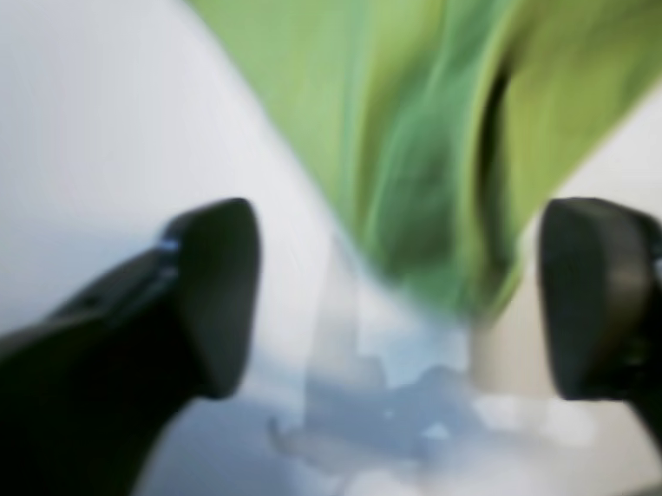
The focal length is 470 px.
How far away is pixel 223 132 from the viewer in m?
0.189

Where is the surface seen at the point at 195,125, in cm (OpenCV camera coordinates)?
(-5.1, -4.7, 19.4)

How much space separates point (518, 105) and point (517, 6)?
0.025 meters

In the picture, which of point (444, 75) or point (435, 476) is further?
point (435, 476)

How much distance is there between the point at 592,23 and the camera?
0.382 feet

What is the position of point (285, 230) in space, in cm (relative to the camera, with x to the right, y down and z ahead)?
(-1.6, -0.7, 18.9)

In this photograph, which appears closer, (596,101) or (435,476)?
(596,101)

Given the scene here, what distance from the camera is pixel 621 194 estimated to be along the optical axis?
12.6 cm

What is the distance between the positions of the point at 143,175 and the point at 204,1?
78mm

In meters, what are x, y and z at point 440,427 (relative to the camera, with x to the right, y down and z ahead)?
(0.044, 0.072, 0.183)

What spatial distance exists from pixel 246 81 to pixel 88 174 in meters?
0.100

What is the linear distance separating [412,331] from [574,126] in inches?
3.60

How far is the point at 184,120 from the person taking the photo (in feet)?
0.645

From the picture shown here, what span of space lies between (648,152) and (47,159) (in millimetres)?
249

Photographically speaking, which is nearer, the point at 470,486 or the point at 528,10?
the point at 528,10

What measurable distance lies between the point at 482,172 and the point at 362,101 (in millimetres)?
44

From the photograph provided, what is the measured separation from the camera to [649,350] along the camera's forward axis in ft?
0.225

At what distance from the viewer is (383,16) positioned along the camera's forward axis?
0.459 feet

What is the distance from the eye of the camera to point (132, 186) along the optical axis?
0.221 m

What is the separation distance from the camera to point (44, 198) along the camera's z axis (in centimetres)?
25.1

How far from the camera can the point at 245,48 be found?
6.66 inches
